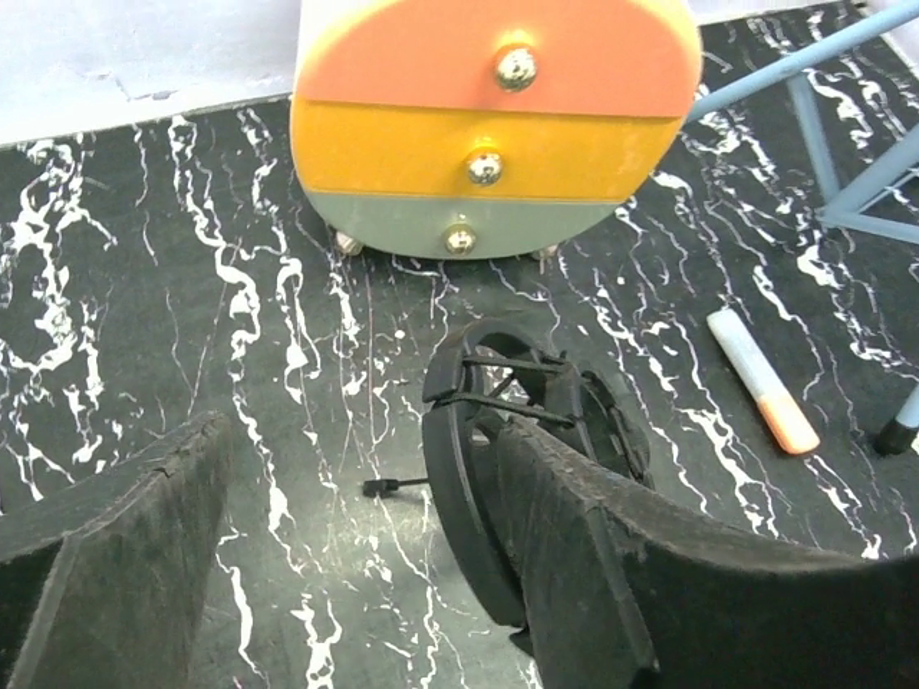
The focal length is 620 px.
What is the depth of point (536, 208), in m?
0.419
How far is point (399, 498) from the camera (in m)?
0.421
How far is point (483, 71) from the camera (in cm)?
31.3
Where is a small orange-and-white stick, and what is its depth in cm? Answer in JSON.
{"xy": [783, 415], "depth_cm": 44.3}
